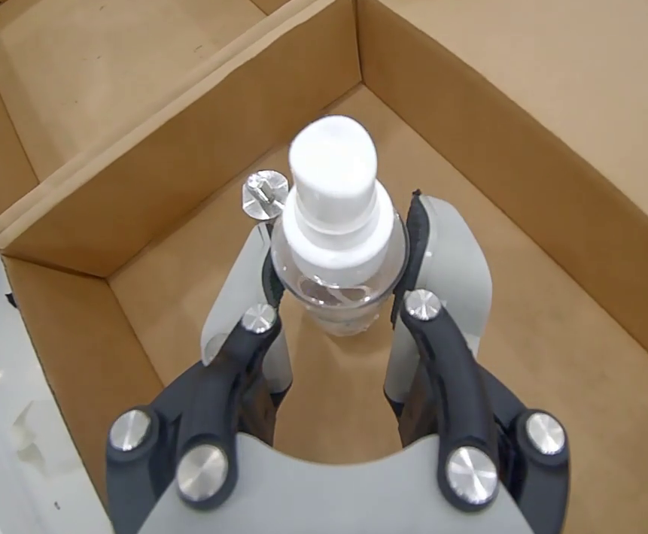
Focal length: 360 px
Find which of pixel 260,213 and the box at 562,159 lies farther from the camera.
pixel 260,213
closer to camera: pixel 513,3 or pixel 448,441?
pixel 448,441
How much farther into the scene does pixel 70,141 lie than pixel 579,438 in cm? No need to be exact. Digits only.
9
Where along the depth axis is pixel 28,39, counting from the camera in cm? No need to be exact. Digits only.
29
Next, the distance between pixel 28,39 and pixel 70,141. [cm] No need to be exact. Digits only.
13
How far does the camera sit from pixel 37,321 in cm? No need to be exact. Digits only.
16
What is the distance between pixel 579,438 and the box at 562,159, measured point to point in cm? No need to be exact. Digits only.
13
